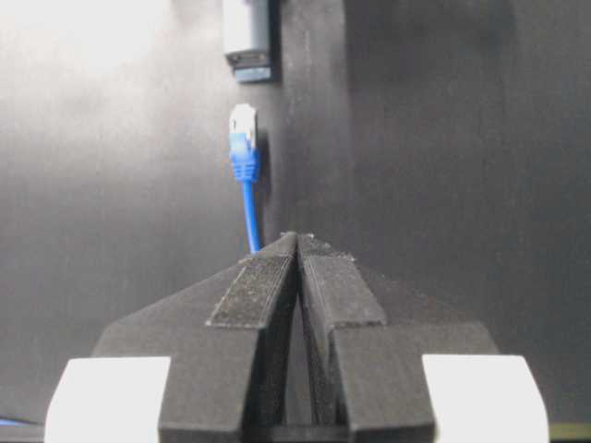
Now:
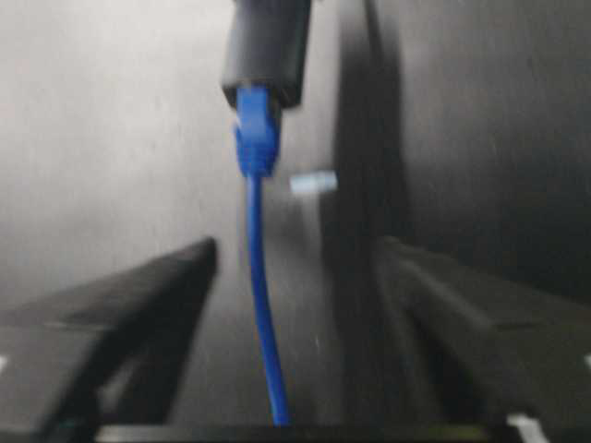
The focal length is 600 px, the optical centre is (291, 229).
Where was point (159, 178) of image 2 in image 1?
[128, 69]
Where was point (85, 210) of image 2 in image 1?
[69, 93]
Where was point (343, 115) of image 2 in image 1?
[276, 25]
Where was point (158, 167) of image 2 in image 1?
[127, 60]
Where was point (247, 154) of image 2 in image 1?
moved
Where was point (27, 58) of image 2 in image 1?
out of view
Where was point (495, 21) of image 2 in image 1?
out of view
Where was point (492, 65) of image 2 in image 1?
out of view
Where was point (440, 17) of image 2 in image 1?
out of view
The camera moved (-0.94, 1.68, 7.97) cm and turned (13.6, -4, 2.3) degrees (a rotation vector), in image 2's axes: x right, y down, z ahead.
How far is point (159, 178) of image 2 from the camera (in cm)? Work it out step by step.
Same point in image 1: (128, 69)
Lens distortion: small
Corrected for the turn = (128, 69) rotated by (-13.6, 4, -2.3) degrees = (174, 222)
Parallax in y = 222 - 178 = 44 px
Pixels from centre = 222 - 229 = -7 px
Depth = (focal length · move down - pixels from centre · move ahead) / parallax = (600 · 1.68 - (-7) · 7.97) / 44 = (1008 - (-55.79)) / 44 = 1063.79 / 44 = 24.2 cm
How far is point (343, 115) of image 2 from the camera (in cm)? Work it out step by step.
Same point in image 1: (276, 25)
Lens distortion: small
Corrected for the turn = (276, 25) rotated by (-13.6, 4, -2.3) degrees = (313, 175)
Parallax in y = 175 - 115 = 60 px
Pixels from centre = 175 - 229 = -54 px
Depth = (focal length · move down - pixels from centre · move ahead) / parallax = (600 · 1.68 - (-54) · 7.97) / 60 = (1008 - (-430.38)) / 60 = 1438.38 / 60 = 24.0 cm
